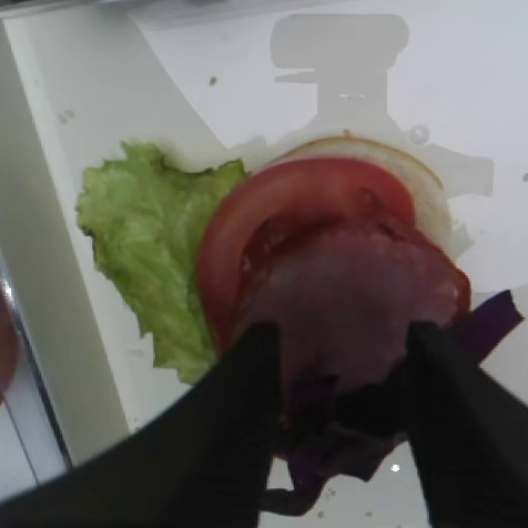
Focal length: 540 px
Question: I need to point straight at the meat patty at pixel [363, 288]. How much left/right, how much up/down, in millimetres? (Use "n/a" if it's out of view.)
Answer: 5 mm right and 8 mm up, roughly.

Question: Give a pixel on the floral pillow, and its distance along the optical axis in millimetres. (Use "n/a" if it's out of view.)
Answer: n/a

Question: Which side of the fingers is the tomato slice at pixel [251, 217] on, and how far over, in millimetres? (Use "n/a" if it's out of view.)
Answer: 24 mm left, approximately.

